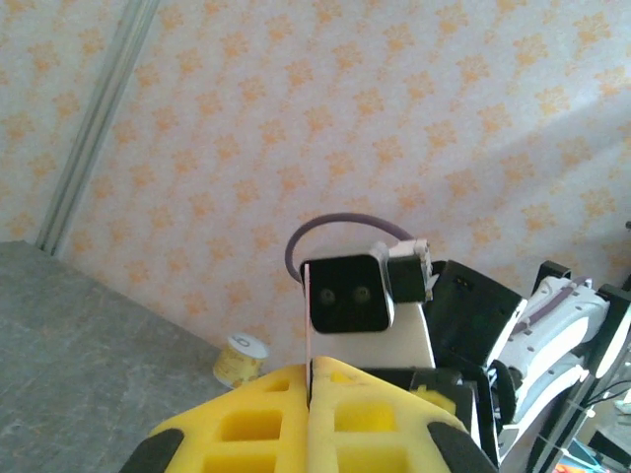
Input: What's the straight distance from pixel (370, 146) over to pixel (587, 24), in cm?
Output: 40.3 cm
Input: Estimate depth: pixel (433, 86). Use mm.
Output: 685 mm
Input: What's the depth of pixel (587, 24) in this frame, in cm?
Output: 63.9 cm
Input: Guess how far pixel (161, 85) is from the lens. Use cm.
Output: 76.4 cm
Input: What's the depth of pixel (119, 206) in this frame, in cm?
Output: 79.4 cm
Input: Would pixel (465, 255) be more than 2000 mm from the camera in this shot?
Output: no
